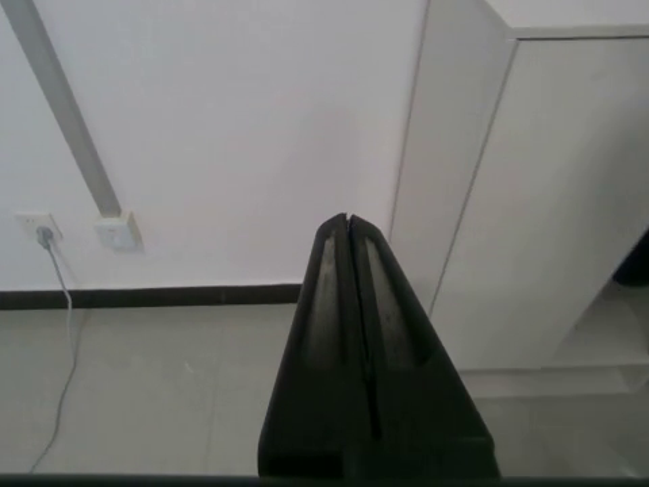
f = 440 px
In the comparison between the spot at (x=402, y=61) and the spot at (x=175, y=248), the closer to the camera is the spot at (x=402, y=61).
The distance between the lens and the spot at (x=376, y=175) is 77.3 centimeters.
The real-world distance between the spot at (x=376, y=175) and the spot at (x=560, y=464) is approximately 62.2 centimeters.
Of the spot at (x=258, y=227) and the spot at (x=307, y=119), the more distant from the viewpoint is the spot at (x=258, y=227).
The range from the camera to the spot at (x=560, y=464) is 81.1 centimeters.
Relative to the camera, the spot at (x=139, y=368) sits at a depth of 90.1 centimeters.
